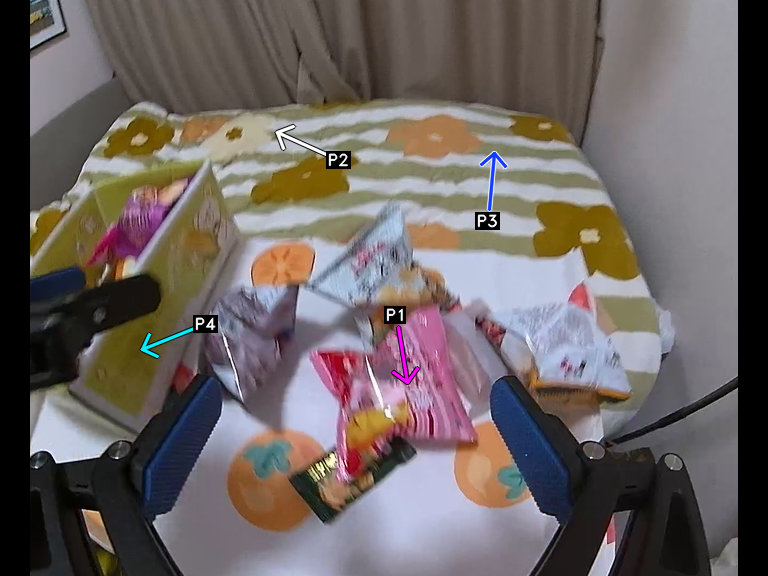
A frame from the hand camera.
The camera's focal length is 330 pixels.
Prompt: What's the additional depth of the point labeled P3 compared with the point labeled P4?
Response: ~0.564 m

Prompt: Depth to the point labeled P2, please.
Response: ~0.932 m

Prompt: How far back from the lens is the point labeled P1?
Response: ~0.214 m

